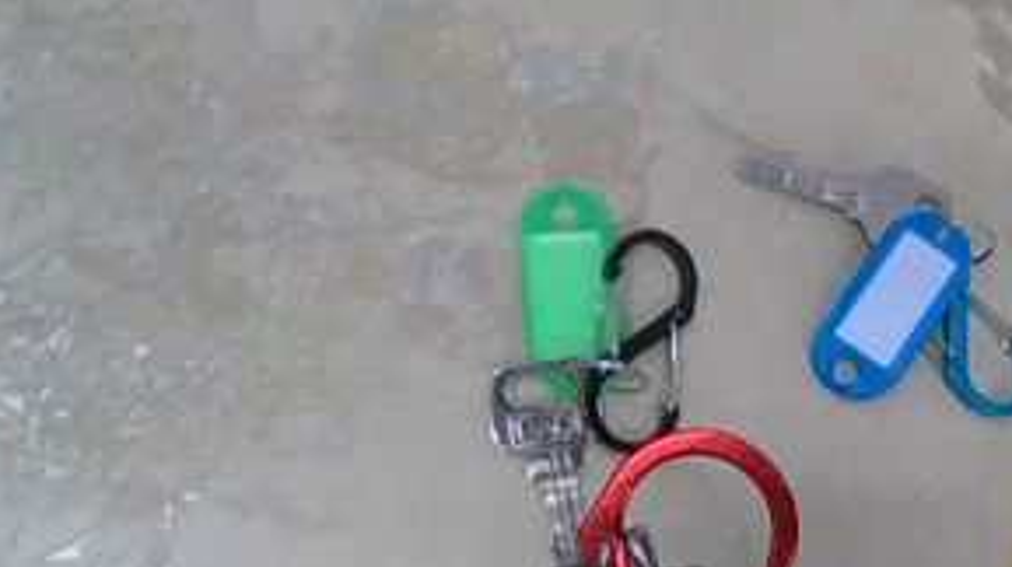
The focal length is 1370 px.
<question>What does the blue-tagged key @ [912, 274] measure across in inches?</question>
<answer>0.9</answer>
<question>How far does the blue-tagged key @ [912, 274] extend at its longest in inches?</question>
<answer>1.9</answer>
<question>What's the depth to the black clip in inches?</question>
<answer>12.2</answer>
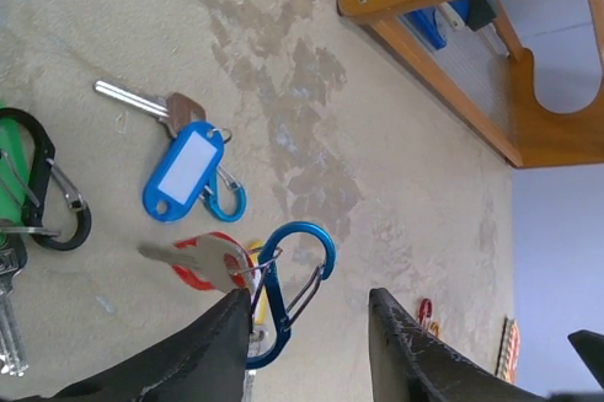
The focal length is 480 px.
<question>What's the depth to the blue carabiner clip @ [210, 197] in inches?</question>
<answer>8.8</answer>
